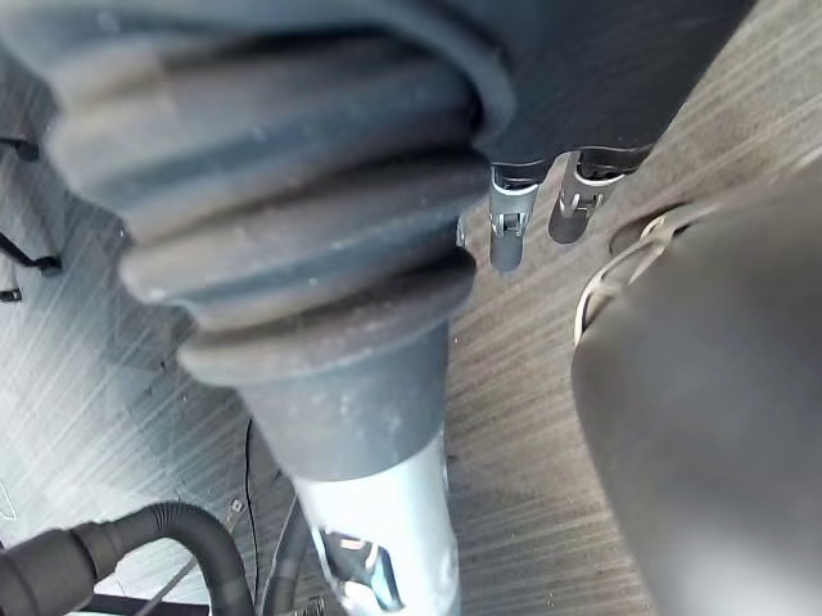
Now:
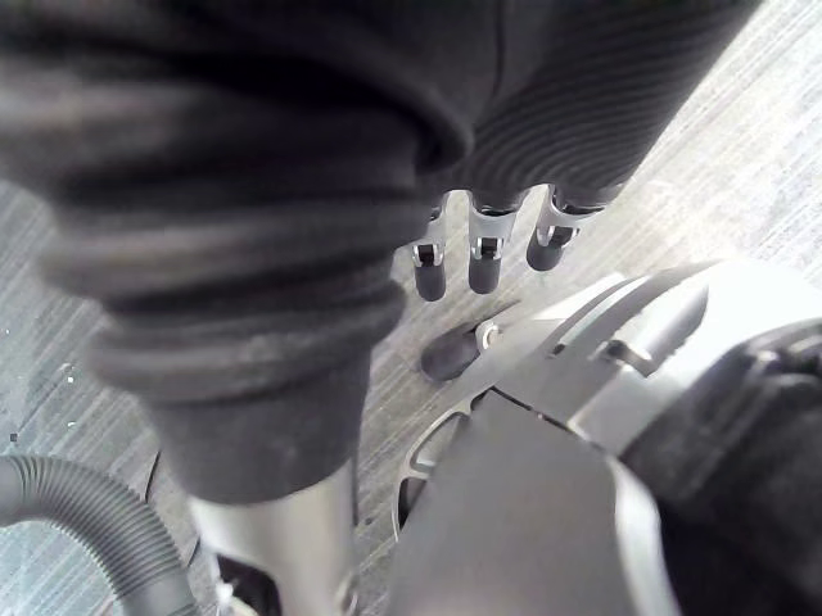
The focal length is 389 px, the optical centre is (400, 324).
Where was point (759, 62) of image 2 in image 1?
out of view
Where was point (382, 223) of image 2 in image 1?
on the gripper
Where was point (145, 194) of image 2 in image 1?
on the gripper
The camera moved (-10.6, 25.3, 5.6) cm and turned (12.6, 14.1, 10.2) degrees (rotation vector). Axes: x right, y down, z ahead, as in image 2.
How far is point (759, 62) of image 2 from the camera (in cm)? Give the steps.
In image 1: out of view, so can't triangulate
Depth: about 51.2 cm
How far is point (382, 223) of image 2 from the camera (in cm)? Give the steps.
In image 1: it moves with the camera, so can't triangulate
Depth: about 6.1 cm
